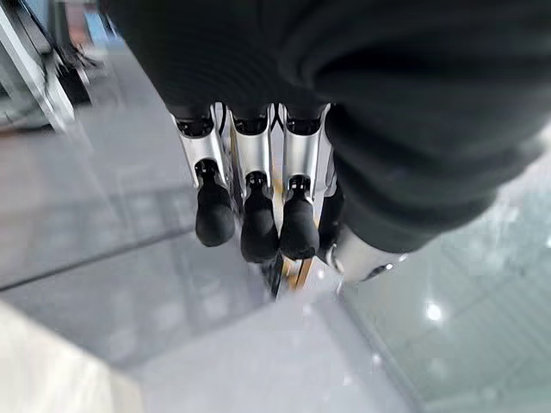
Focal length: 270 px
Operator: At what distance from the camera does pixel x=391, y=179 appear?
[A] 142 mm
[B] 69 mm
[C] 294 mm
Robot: B
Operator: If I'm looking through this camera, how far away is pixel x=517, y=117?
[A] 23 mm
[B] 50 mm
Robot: B
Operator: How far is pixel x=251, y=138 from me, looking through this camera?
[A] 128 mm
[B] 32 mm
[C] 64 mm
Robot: A
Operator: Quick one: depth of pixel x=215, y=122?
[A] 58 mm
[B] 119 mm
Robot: B
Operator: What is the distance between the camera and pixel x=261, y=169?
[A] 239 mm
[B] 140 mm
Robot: B
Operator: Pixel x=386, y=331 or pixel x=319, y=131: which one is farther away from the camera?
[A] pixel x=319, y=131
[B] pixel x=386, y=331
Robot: B
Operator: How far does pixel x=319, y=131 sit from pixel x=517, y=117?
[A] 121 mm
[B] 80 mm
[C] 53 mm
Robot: B
